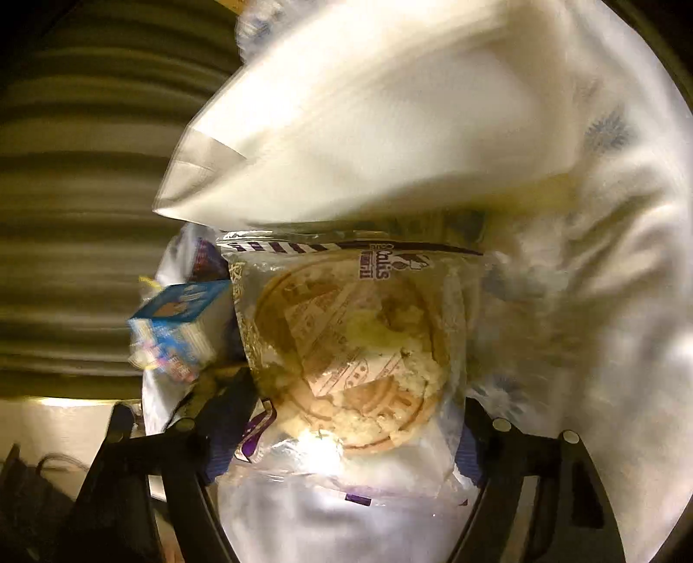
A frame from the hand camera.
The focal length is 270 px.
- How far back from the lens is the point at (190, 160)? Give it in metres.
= 0.145
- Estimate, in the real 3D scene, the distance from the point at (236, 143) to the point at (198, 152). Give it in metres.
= 0.028
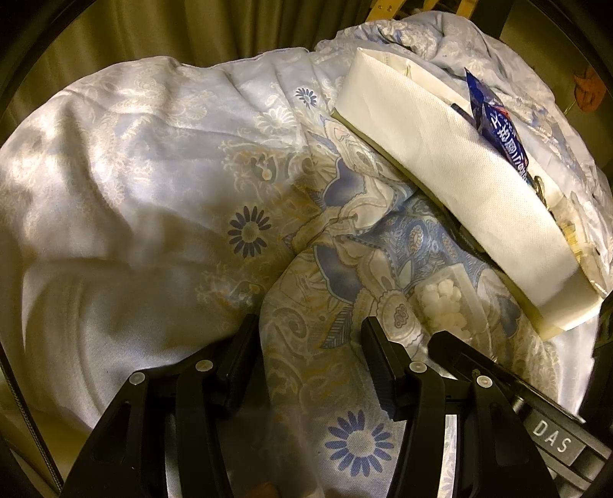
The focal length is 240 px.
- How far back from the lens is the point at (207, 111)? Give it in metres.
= 0.124
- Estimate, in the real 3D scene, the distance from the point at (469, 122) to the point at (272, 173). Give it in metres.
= 0.140
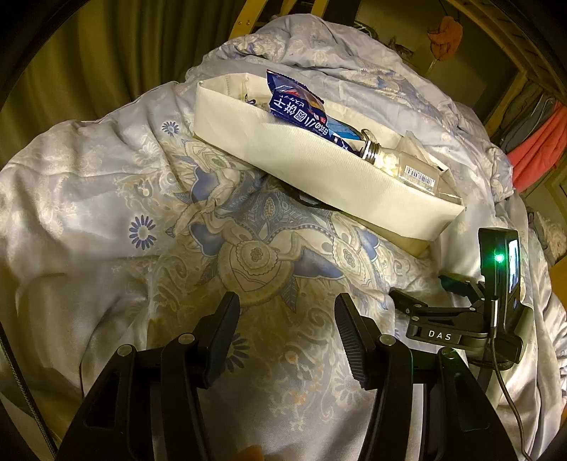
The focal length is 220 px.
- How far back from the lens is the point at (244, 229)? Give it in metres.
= 0.185
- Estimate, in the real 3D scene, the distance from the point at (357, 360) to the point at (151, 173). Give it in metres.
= 0.207
